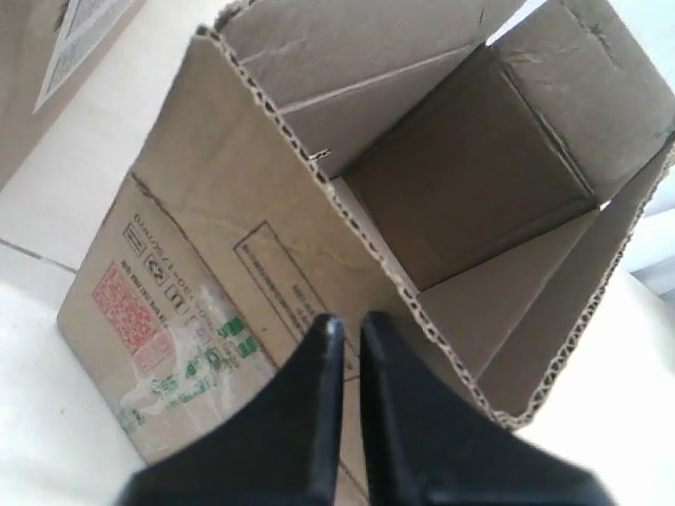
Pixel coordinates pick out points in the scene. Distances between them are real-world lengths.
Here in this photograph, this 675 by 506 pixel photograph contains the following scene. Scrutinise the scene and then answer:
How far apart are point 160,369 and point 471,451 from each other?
7.72 inches

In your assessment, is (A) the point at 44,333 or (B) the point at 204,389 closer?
(B) the point at 204,389

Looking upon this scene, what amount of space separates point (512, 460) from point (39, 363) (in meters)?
0.306

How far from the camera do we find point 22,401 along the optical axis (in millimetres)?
285

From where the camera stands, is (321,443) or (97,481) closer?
(321,443)

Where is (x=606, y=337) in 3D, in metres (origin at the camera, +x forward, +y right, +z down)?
(0.729, 0.376, 0.145)

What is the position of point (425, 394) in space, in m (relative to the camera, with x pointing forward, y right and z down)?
(0.080, 0.014, 0.025)

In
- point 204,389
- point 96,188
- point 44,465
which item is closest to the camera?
point 204,389

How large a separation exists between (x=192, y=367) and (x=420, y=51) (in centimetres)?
21.4

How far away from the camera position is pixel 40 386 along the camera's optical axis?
0.293 meters

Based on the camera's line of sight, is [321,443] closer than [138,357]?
Yes

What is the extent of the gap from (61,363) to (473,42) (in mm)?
329

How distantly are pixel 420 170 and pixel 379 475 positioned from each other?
1.209 ft

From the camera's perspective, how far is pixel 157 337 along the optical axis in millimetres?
219

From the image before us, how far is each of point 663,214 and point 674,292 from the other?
0.183 metres

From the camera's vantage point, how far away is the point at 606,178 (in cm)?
34.3

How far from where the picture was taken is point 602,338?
0.719 m

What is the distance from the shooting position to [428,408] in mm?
76

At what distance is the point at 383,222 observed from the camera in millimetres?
487

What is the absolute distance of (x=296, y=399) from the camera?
7.9 centimetres

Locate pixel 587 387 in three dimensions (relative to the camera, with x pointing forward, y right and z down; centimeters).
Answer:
(64.7, 31.0, 19.0)

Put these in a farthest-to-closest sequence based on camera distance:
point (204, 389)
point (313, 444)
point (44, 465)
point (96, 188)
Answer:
1. point (96, 188)
2. point (44, 465)
3. point (204, 389)
4. point (313, 444)

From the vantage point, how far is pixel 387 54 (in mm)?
274
